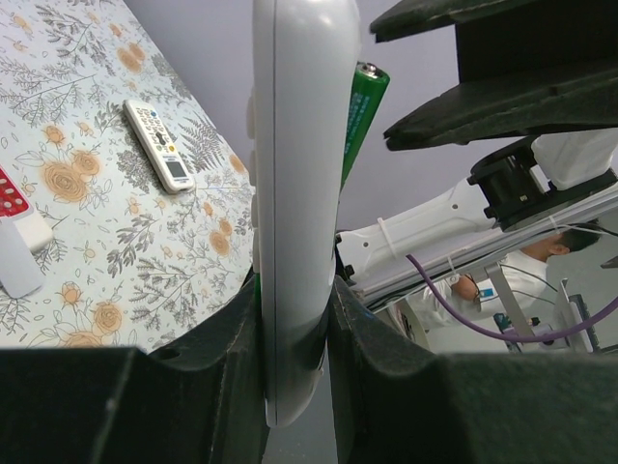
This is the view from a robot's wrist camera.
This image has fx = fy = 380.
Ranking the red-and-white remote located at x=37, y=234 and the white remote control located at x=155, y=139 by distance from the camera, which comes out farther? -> The white remote control
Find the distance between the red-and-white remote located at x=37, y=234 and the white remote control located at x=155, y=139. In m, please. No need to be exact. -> 0.22 m
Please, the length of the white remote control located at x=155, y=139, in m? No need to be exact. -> 0.13 m
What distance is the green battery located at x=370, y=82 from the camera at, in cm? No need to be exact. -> 8 cm
